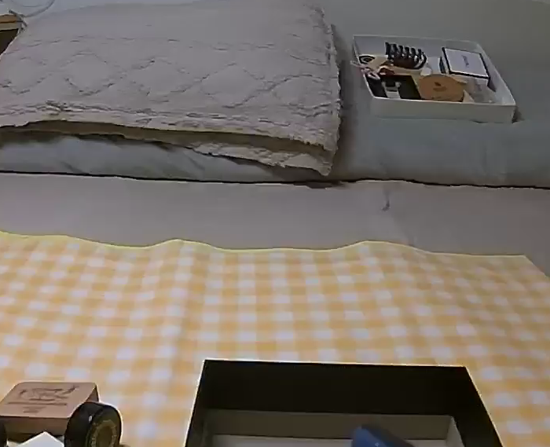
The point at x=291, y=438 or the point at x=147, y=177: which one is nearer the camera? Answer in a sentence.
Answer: In the depth comparison of the point at x=291, y=438 and the point at x=147, y=177, the closer one is the point at x=291, y=438.
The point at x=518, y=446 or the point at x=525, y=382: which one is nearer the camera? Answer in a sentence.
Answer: In the depth comparison of the point at x=518, y=446 and the point at x=525, y=382, the closer one is the point at x=518, y=446.
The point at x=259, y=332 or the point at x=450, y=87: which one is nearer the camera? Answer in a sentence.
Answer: In the depth comparison of the point at x=259, y=332 and the point at x=450, y=87, the closer one is the point at x=259, y=332.
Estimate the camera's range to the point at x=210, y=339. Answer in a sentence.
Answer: The point at x=210, y=339 is at a depth of 22.8 in.
